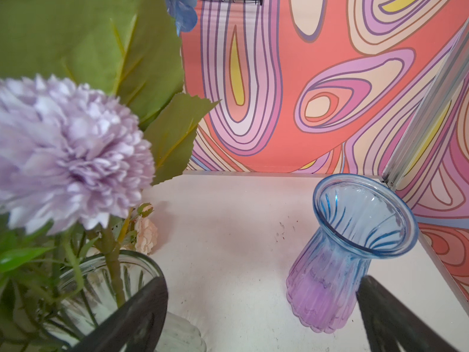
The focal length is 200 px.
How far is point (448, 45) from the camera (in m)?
0.41
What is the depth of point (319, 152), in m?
0.57
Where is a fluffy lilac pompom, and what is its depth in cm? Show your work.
Location: (72, 166)
Opposite edges: (71, 81), (71, 225)
Span in pixels = 225 - 81 = 144 px
True span ≈ 5.1 cm
Distance = focal length · true span / span in pixels = 200 · 5.1 / 144 = 7.1 cm
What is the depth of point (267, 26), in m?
0.40
